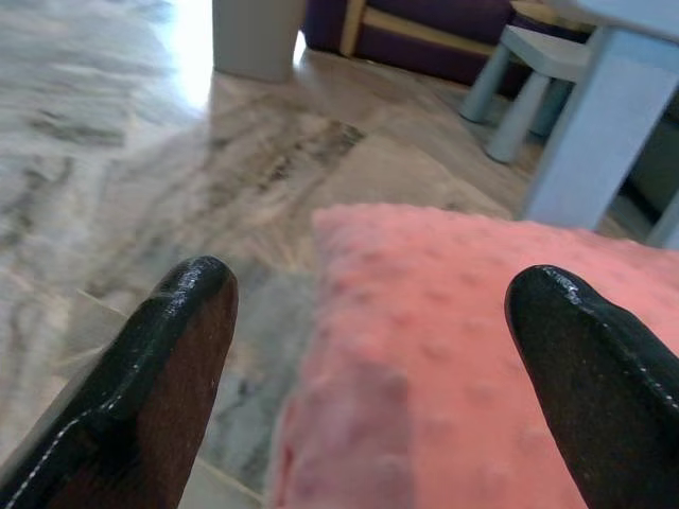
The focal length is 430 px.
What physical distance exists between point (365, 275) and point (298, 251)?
0.548 metres

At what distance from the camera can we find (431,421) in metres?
0.128

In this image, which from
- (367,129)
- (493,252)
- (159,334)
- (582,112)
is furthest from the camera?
(367,129)

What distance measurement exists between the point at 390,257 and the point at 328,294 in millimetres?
33

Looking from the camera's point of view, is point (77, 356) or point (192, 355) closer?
point (192, 355)

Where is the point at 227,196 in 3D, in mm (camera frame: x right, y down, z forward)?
(-214, -112, 790)

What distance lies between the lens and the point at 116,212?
0.710 meters

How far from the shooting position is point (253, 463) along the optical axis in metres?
0.464

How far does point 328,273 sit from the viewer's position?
21.0 cm

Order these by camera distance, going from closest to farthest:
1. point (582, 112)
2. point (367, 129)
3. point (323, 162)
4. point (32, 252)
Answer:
point (582, 112) < point (32, 252) < point (323, 162) < point (367, 129)

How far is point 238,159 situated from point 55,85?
17.47 inches

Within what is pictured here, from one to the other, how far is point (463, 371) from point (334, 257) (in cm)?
9.6

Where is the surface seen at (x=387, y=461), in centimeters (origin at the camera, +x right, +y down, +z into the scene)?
(1.2, 5.7, 12.0)

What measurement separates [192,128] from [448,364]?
903mm

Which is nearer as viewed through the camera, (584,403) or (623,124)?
(584,403)

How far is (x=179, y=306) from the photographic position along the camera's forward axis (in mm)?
74

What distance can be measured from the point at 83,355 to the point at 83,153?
0.456m

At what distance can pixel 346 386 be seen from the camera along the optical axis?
0.459ft

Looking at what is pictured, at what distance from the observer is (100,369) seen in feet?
0.197

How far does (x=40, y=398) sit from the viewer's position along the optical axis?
18.26 inches

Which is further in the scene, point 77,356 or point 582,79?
point 77,356

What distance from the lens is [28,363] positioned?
1.598ft

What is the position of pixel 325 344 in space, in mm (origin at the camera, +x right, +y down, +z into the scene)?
(-7, 33, 162)
